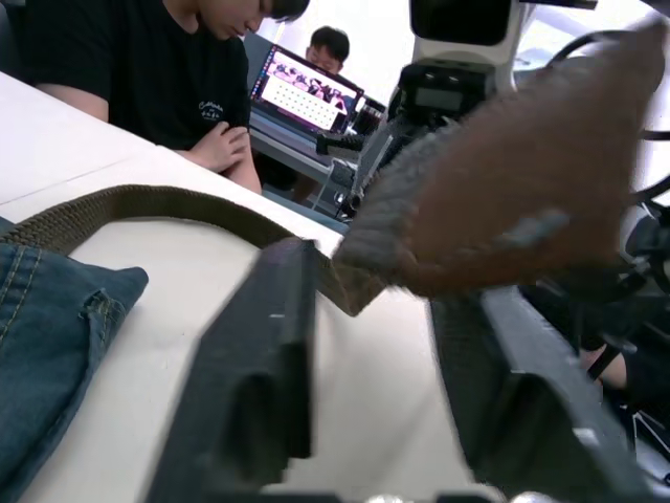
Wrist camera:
pixel (101,310) vs pixel (338,333) farther	pixel (338,333)
pixel (525,442) camera range (cm)	6
pixel (48,341) distance to camera (cm)	19
pixel (460,50) range from camera (cm)	19
